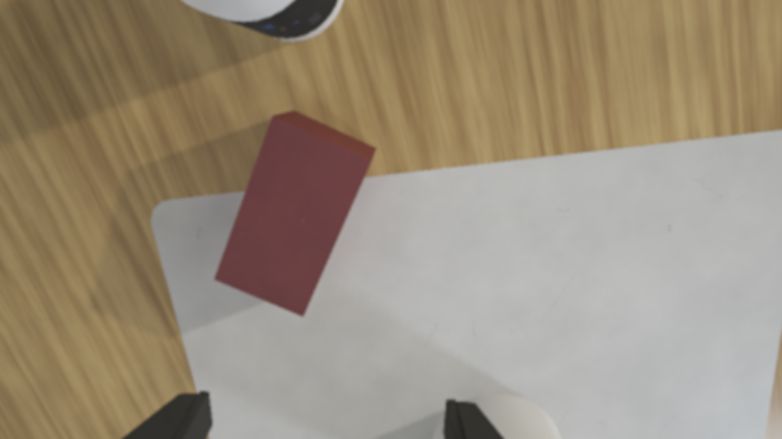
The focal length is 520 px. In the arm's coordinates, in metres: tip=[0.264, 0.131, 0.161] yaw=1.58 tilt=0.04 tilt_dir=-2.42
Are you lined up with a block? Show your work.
Block: at (293, 210)
Going straight down, the gripper lands at: (373, 207)
Error right in the picture ≈ -0.034 m
Error up in the picture ≈ 0.008 m
Picture right, in the arm's axes = (cos(yaw), sin(yaw)) = (cos(1.58), sin(1.58)) = (-0.009, 1.000)
Picture up, in the arm's axes = (-sin(yaw), cos(yaw)) = (-1.000, -0.009)
Move = error right × picture right + error up × picture up = -0.034 × (-0.009, 1.000) + 0.008 × (-1.000, -0.009) = (-0.008, -0.034) m
Goal = tip + move = (0.264, 0.131) + (-0.008, -0.034) = (0.256, 0.097) m
Length of the move = √((-0.008)² + (-0.034)²) = 0.035 m
Lined up (within 0.02 m)? 0.035 ≥ 0.02, so no
